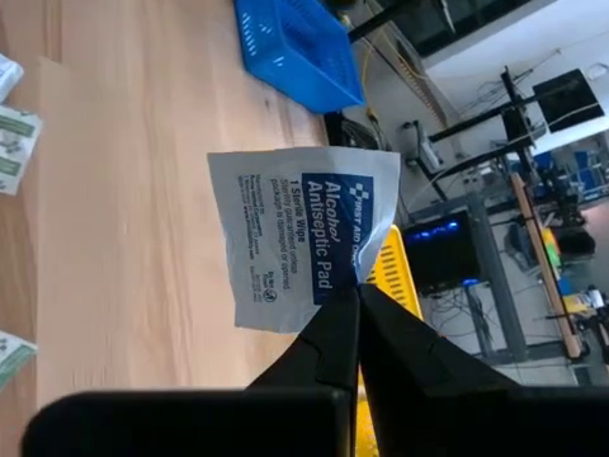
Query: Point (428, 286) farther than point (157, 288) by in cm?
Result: 241.4 centimetres
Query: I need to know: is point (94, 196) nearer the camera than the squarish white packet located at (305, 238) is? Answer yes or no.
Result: no
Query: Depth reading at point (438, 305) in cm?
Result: 294.2 centimetres
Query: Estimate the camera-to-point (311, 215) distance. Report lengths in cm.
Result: 10.9 centimetres
